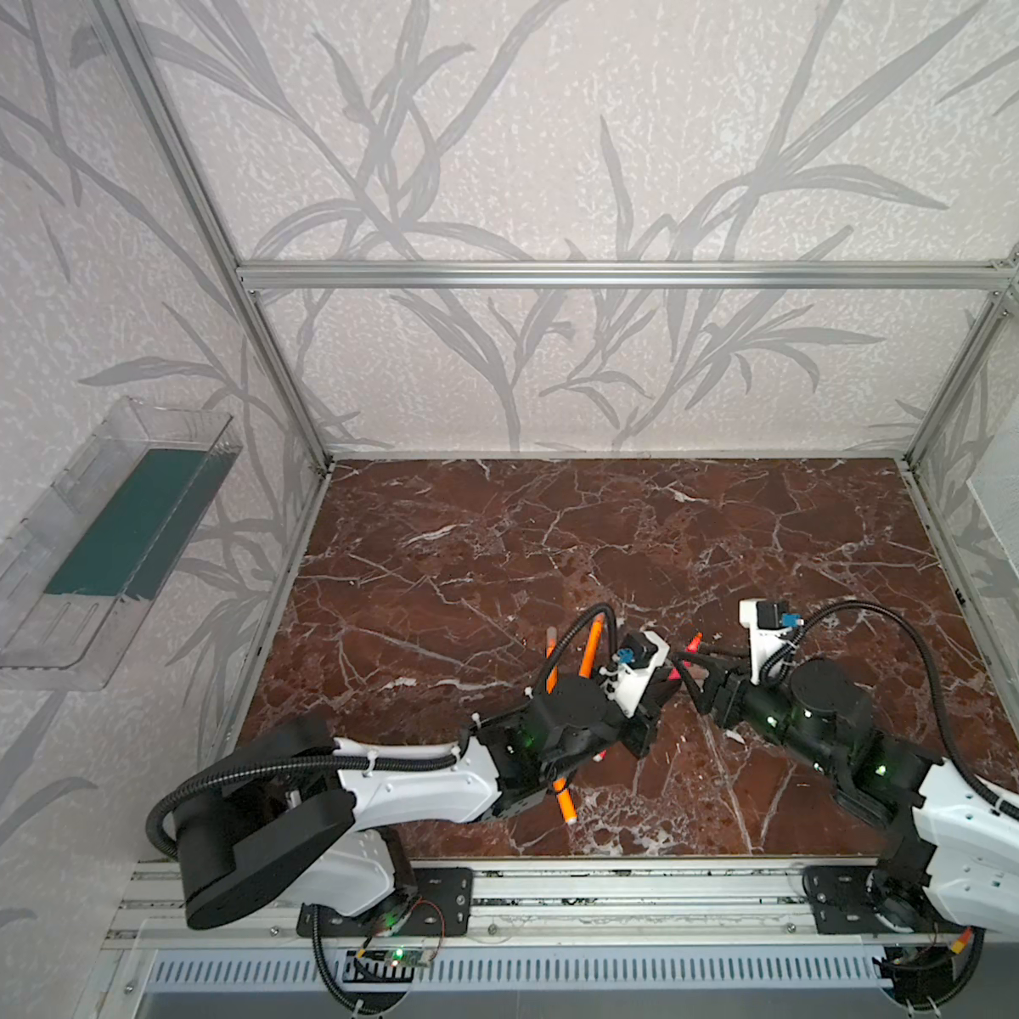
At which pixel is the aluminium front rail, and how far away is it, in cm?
(519, 908), 76.1 cm
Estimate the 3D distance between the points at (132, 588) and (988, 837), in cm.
80.5
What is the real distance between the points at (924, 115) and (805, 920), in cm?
102.8
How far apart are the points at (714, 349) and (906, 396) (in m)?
0.39
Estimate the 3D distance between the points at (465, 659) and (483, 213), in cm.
66.9
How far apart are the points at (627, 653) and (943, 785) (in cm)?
31.3
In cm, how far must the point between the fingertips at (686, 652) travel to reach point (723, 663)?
8.8
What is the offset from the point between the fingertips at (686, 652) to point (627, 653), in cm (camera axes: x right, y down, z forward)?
-8.0, -2.4, -11.0
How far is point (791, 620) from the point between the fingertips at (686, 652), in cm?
15.1
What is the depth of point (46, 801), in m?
0.66
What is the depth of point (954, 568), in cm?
112.4
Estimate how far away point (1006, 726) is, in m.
0.90
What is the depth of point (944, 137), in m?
0.84
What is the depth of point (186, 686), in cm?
88.3
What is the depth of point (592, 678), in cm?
66.1
